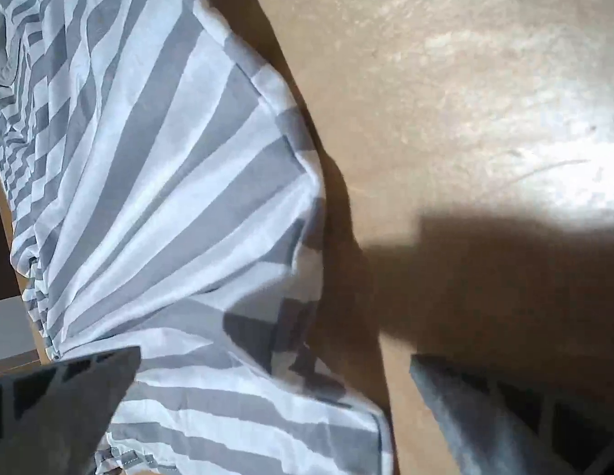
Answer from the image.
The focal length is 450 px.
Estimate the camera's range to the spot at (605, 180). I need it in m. about 0.079 m
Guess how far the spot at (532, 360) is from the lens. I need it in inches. about 3.8 in
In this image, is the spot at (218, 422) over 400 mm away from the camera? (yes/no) no
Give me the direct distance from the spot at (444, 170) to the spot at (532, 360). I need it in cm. about 4.8 cm
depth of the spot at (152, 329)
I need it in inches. about 8.8 in
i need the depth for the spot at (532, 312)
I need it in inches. about 3.7 in
